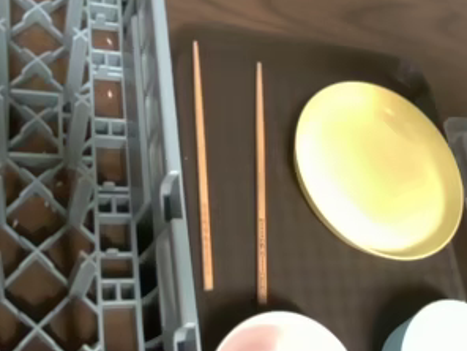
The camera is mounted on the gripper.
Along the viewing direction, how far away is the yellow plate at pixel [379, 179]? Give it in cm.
about 49.7 cm
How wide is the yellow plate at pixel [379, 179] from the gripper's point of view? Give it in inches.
about 7.2 in
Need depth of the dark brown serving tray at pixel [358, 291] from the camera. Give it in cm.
about 44.9 cm
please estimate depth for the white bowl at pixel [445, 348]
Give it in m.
about 0.442 m
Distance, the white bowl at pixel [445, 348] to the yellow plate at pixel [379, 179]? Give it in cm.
about 16.6 cm
